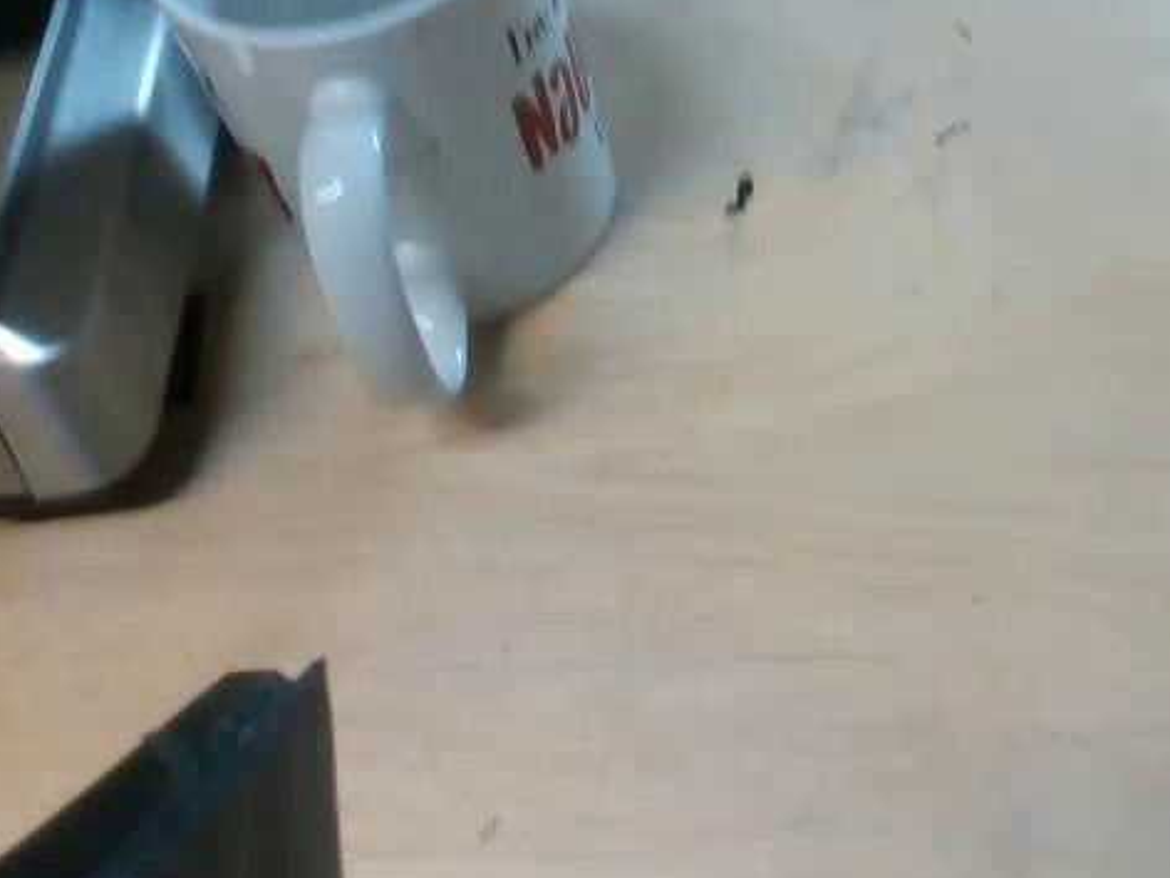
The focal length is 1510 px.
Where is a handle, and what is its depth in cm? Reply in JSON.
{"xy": [387, 281], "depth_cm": 28.9}
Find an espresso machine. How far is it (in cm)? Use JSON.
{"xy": [58, 120], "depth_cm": 34.4}
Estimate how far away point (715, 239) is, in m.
0.369
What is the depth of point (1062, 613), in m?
0.299
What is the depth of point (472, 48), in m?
0.302
